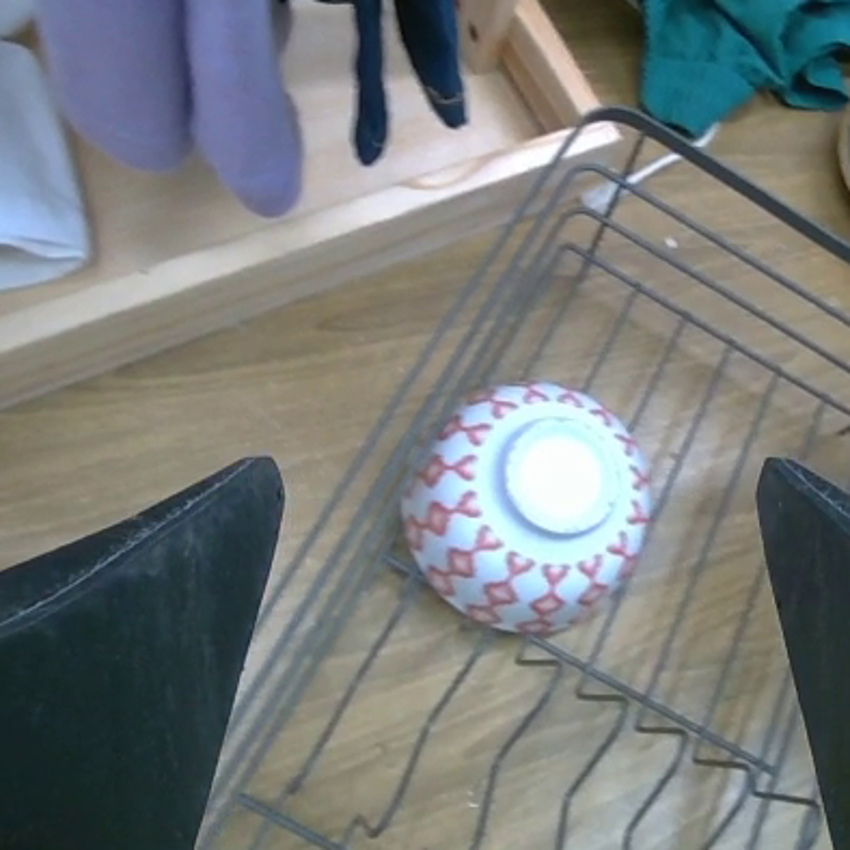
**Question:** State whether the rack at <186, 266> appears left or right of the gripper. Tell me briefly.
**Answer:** Left, no doubt.

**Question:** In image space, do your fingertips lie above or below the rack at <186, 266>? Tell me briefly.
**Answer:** In the picture, the fingertips are below the rack at <186, 266>.

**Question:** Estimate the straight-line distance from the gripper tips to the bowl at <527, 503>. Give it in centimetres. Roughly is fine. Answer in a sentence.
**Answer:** The fingertips are 19 cm from the bowl at <527, 503>.

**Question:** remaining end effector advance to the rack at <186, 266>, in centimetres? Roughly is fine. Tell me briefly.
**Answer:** 19 cm forward.

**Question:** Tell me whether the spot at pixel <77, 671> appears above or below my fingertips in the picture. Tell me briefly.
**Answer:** The spot at pixel <77, 671> appears below the fingertips in the picture.

